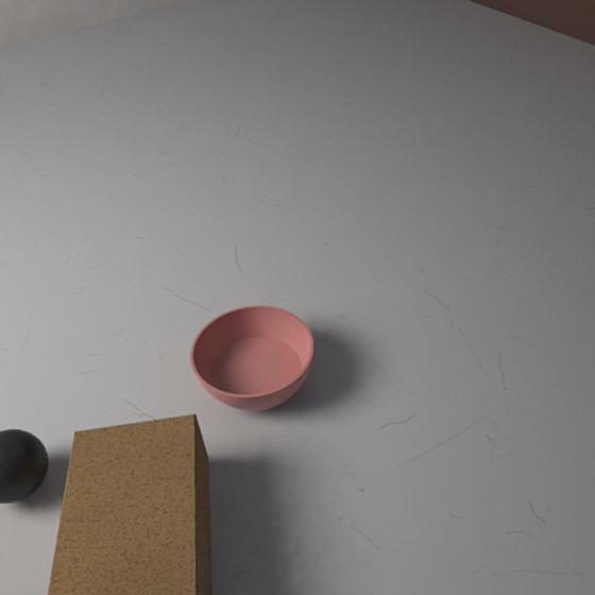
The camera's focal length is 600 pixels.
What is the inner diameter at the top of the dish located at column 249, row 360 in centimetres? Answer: 7.4 centimetres
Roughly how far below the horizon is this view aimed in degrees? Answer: 43 deg
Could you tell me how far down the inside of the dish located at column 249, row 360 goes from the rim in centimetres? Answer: 2.2 centimetres
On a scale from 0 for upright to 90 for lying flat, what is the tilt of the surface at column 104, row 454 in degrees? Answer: 90 deg
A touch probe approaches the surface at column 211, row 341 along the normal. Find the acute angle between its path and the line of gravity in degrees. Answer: 71 deg
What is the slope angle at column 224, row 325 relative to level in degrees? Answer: 76 deg
